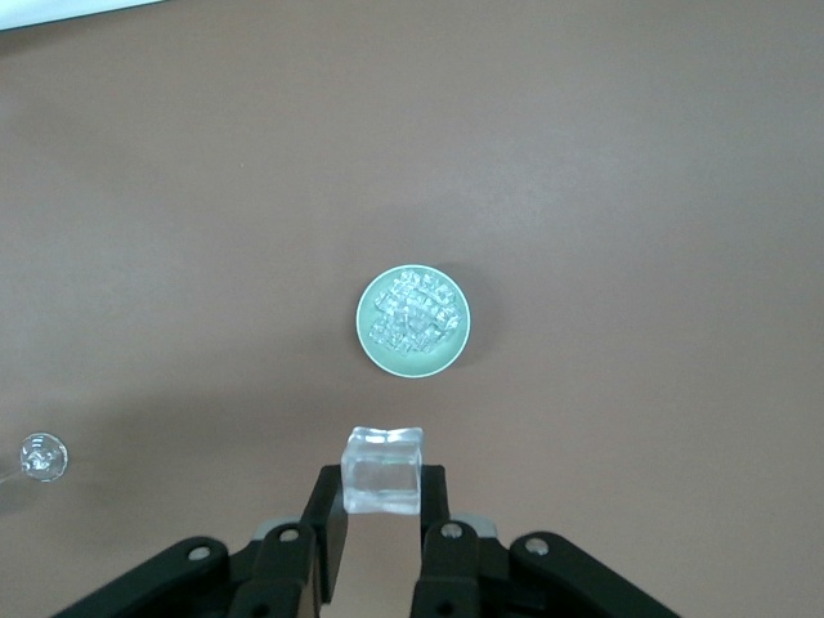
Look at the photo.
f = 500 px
width of the ice cube near (x=383, y=471) in scene (mm) = 24
